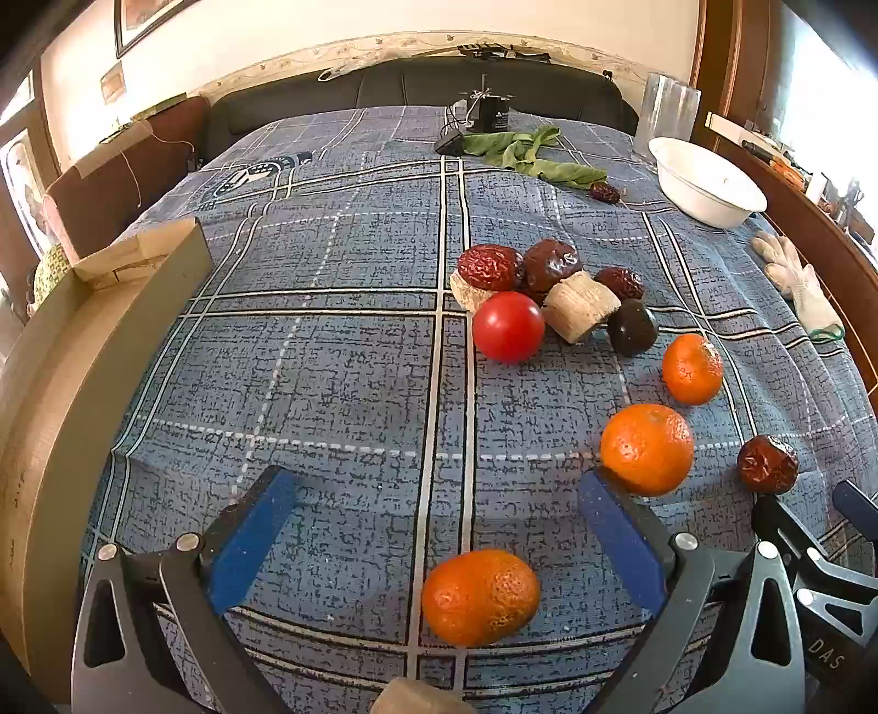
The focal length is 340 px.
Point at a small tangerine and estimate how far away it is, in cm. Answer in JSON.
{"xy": [479, 598], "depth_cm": 6.6}
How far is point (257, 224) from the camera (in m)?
0.217
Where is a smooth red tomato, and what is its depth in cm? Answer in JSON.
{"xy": [507, 327], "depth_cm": 12.5}
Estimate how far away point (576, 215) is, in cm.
20.9
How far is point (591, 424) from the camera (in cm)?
12.3
